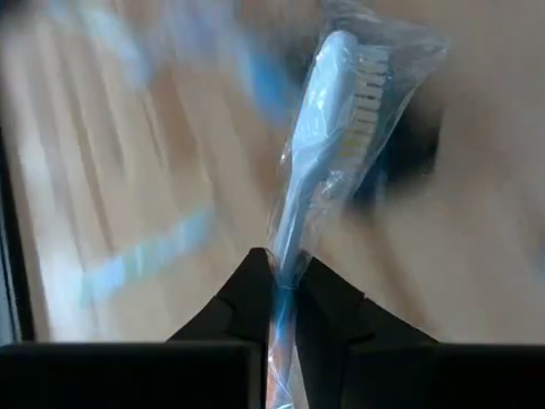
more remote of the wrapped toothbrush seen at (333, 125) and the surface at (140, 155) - the surface at (140, 155)
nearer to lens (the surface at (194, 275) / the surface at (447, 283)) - the surface at (447, 283)
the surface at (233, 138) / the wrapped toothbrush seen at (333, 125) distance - 29.2 cm
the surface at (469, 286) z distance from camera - 27.4 cm
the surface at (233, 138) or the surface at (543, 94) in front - the surface at (543, 94)
